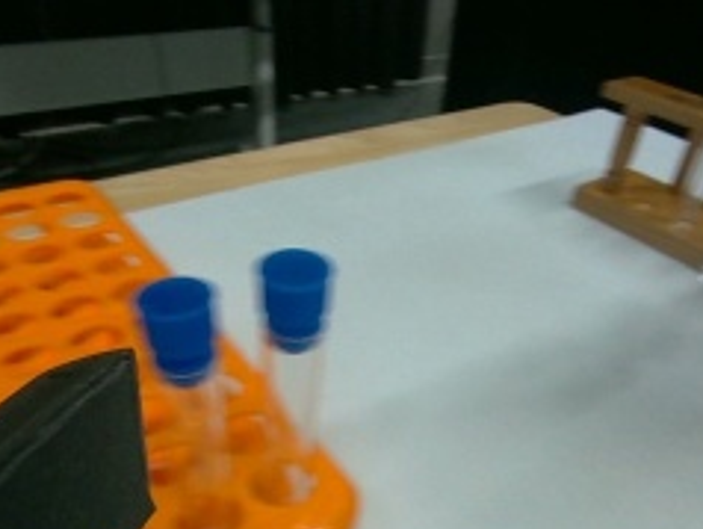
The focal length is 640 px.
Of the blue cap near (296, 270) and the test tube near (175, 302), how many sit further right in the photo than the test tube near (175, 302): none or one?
One
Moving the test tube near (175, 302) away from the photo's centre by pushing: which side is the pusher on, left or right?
Right
